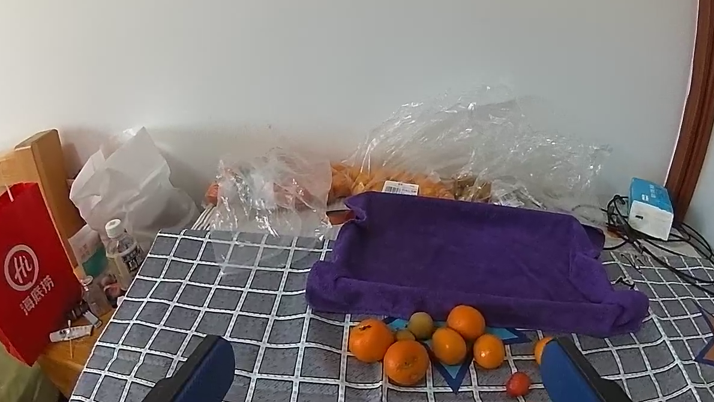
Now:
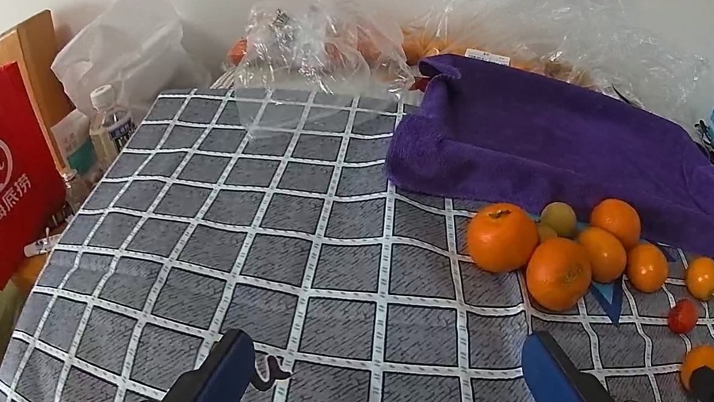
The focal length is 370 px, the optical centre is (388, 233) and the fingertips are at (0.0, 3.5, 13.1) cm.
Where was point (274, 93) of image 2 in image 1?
[238, 236]
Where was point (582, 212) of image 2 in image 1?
[442, 315]
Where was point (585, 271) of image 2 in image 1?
[422, 360]
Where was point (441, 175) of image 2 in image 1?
[340, 300]
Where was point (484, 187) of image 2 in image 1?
[372, 305]
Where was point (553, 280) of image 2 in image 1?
[396, 367]
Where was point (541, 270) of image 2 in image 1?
[390, 361]
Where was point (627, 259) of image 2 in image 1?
[470, 347]
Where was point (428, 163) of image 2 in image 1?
[331, 293]
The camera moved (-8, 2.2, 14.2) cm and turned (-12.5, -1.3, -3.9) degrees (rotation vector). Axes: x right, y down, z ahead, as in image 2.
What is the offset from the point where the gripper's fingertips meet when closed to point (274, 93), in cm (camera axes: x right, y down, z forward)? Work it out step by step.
Match in image 1: (238, 236)
Lens distortion: too large to triangulate
Depth by eye: about 31.5 cm
Right of the camera: about -10.6 cm
Down from the camera: about -13.0 cm
Offset = (right, down, depth) - fingertips = (-10.6, -13.0, 31.5) - (0.0, 3.5, 13.1) = (-10.6, -16.5, 18.4) cm
Between the fingers? no
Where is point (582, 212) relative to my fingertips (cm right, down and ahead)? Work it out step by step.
Match in image 1: (442, 315)
Lens distortion: too large to triangulate
Depth by eye: about 24.2 cm
Right of the camera: about 14.1 cm
Down from the camera: about -1.5 cm
Offset = (right, down, depth) - fingertips = (14.1, -1.5, 24.2) - (0.0, 3.5, 13.1) = (14.1, -5.0, 11.1) cm
Between the fingers? no
